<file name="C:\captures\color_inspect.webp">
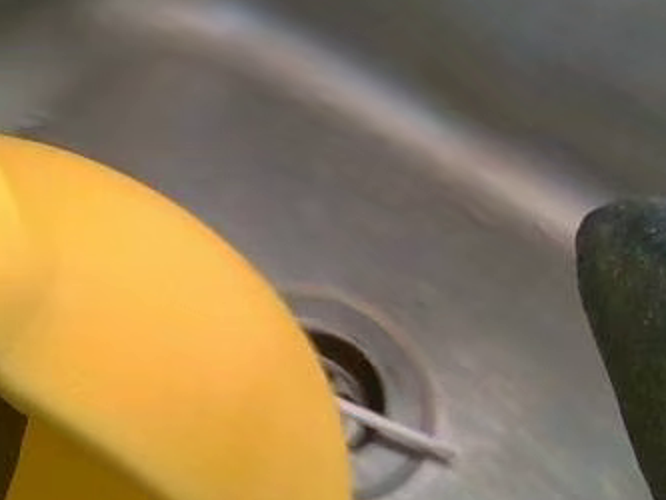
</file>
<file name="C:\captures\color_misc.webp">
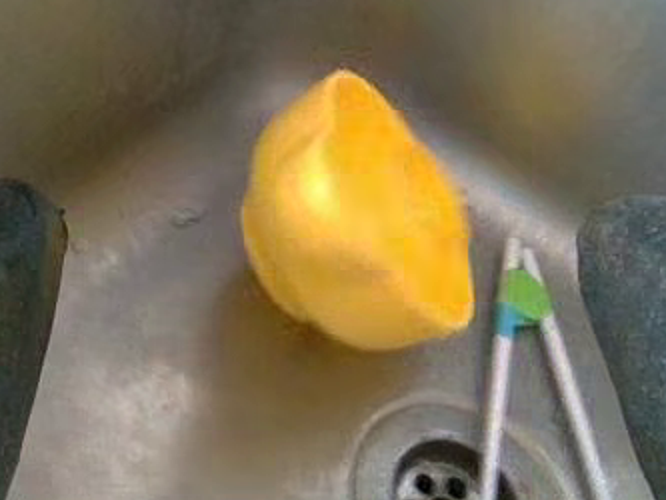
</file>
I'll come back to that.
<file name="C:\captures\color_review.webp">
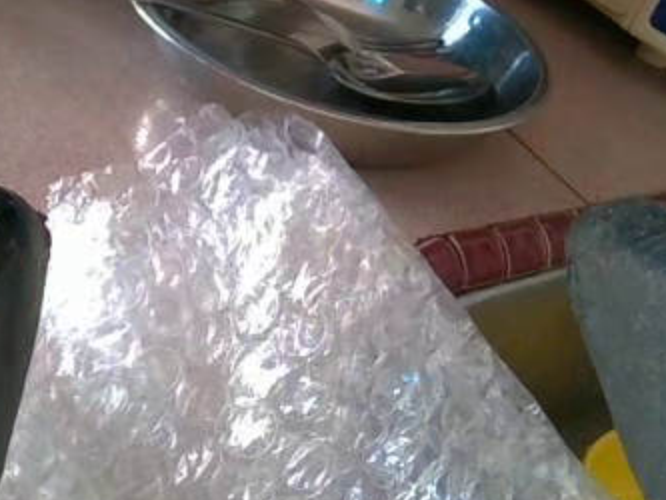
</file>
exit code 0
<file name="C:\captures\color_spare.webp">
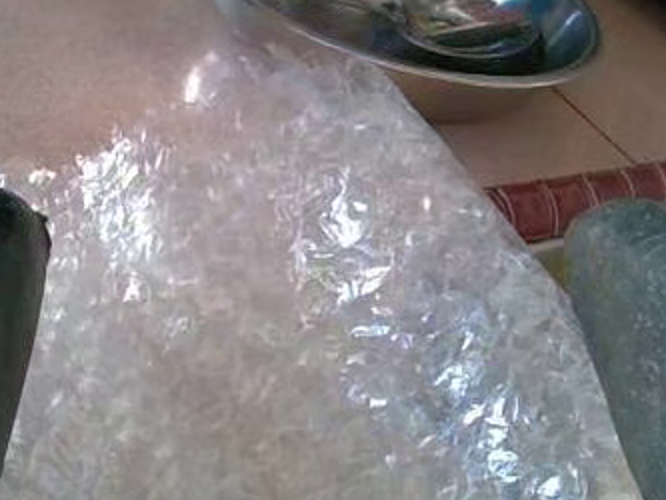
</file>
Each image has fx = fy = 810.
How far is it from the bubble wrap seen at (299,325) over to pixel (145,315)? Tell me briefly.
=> Close to 2.8 centimeters.
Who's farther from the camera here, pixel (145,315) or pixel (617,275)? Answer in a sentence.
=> Pixel (145,315), it's more distant.
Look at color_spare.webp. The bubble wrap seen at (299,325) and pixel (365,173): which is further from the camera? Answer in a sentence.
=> The farther one is pixel (365,173).
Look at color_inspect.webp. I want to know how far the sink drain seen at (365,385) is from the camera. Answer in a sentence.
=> The depth is 31.2 centimeters.
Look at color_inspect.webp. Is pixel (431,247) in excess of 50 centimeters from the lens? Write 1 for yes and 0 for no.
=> 0
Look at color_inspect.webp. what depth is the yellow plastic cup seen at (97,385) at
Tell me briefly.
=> Roughly 6.8 centimeters.
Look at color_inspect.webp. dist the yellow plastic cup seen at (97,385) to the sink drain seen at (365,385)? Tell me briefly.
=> Somewhere around 25.0 centimeters.
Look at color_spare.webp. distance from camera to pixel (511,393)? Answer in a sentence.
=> Its depth is about 13.7 centimeters.
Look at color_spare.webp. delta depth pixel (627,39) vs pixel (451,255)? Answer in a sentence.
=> It's 22.6 centimeters deeper.
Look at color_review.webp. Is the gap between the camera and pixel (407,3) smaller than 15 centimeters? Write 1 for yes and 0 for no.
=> 0
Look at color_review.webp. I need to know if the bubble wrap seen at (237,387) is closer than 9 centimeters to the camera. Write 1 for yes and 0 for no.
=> 0
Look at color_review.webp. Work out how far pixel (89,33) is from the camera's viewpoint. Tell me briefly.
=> Depth: 29.5 centimeters.
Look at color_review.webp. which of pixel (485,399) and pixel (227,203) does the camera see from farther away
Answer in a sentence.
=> Pixel (227,203) is more distant.
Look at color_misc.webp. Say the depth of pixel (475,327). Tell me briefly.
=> Looks like 36.2 centimeters.
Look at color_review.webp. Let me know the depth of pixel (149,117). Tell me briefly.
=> 26.5 centimeters from the camera.
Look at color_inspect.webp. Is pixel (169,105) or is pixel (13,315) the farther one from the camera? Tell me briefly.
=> pixel (169,105)
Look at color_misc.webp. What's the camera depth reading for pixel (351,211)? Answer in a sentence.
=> It's about 27.1 centimeters away.
